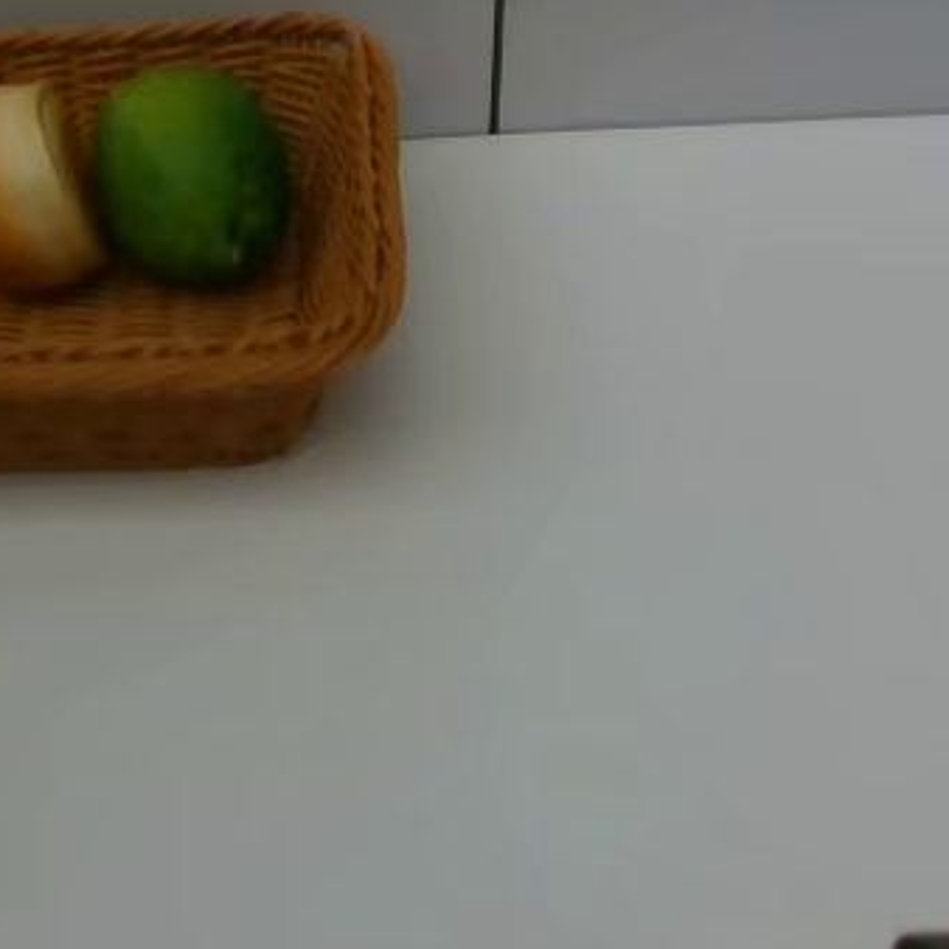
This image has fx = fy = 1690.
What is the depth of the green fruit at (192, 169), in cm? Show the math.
Physical span ~ 6.8 cm
Edges: (192, 68), (192, 284)
Apparent span = 284 - 68 = 216 px
Depth = focal length * physical span / apparent span = 1690 * 6.8 / 216 = 53.2 cm
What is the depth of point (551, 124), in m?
0.626
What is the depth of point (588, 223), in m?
0.586
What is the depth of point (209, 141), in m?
0.524
